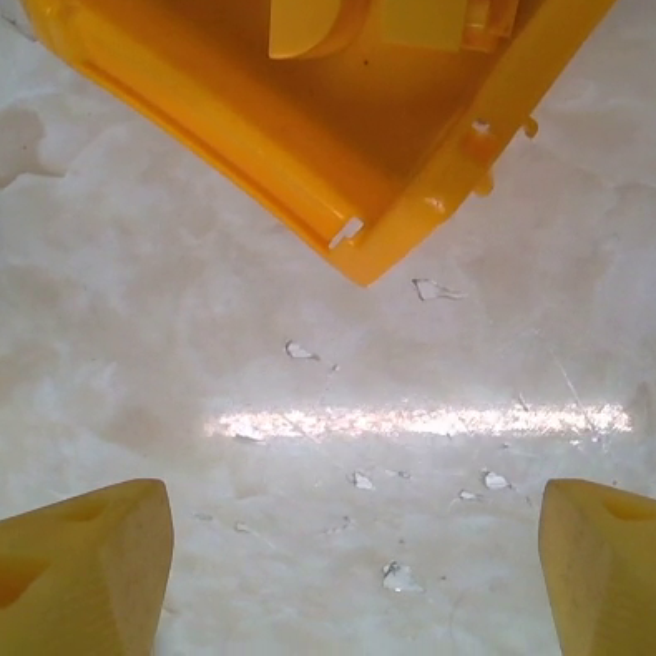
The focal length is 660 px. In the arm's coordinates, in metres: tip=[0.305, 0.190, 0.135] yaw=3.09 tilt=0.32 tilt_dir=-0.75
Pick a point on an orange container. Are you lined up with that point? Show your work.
Orange container: at (364, 141)
Going straight down, the gripper lands at: (448, 280)
Error right in the picture ≈ -0.026 m
Error up in the picture ≈ 0.045 m
Picture right, in the arm's axes = (cos(yaw), sin(yaw)) = (cos(3.09), sin(3.09)) = (-0.999, 0.052)
Picture up, in the arm's axes = (-sin(yaw), cos(yaw)) = (-0.052, -0.999)
Move = error right × picture right + error up × picture up = -0.026 × (-0.999, 0.052) + 0.045 × (-0.052, -0.999) = (0.024, -0.046) m
Target = tip + move = (0.305, 0.190) + (0.024, -0.046) = (0.329, 0.144) m
Length of the move = √(0.024² + (-0.046)²) = 0.052 m
Lined up (within 0.02 m)? 0.052 ≥ 0.02, so no
